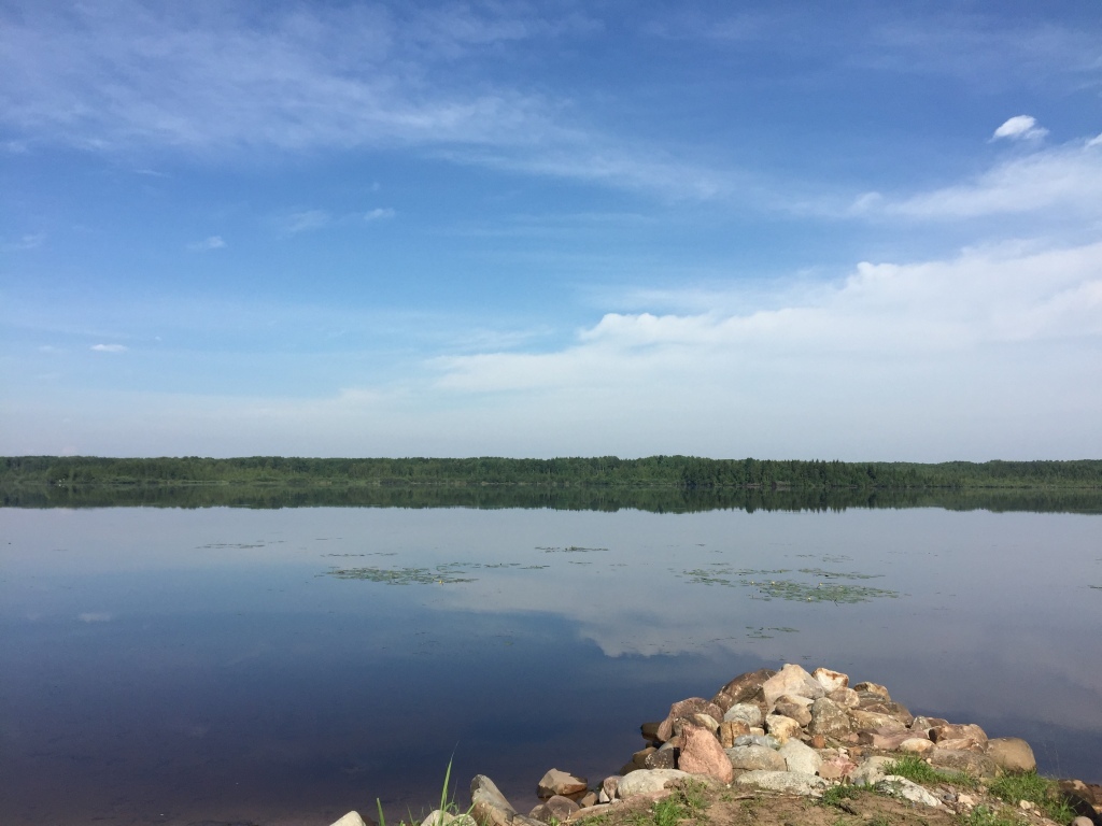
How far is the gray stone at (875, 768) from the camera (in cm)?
654.3
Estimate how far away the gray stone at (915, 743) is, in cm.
732.4
